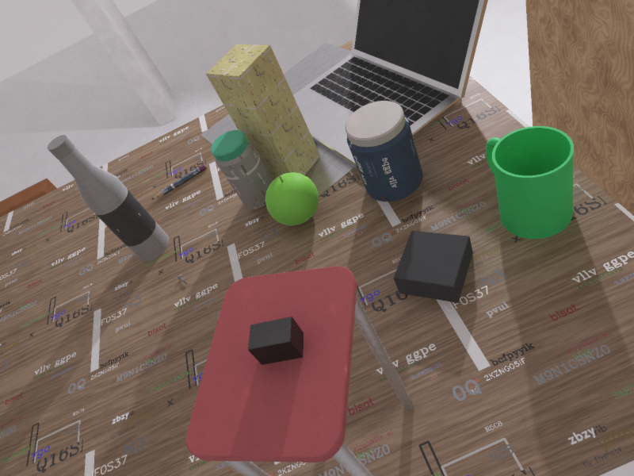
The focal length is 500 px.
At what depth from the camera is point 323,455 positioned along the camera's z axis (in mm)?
286

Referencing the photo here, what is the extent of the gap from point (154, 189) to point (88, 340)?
1.058 feet

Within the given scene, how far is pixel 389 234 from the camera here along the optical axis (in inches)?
26.82

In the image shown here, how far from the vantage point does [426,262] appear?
587 mm

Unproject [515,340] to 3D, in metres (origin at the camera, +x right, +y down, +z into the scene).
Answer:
(0.208, 0.107, 0.527)

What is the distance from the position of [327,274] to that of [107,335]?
509mm

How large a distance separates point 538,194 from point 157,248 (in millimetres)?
572

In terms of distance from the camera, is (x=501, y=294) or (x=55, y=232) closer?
(x=501, y=294)

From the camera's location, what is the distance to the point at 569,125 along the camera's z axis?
1.20 metres

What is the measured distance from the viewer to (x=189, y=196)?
0.90m

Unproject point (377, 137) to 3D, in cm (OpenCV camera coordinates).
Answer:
(7.6, -12.6, 63.3)

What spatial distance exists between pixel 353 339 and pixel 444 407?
13.2 centimetres

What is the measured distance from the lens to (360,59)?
0.97 meters

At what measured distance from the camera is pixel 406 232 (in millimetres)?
673

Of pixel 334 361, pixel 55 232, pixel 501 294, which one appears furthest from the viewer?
pixel 55 232

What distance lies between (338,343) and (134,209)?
1.774 ft

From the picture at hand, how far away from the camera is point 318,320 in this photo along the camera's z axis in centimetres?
34.5

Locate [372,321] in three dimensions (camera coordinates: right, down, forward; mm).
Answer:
(67, 100, 602)

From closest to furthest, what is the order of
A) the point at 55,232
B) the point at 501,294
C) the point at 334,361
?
the point at 334,361
the point at 501,294
the point at 55,232

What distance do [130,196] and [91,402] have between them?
11.75 inches

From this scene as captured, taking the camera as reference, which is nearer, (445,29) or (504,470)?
(504,470)

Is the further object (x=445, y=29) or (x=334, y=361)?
(x=445, y=29)

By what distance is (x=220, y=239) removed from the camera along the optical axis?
0.80 metres
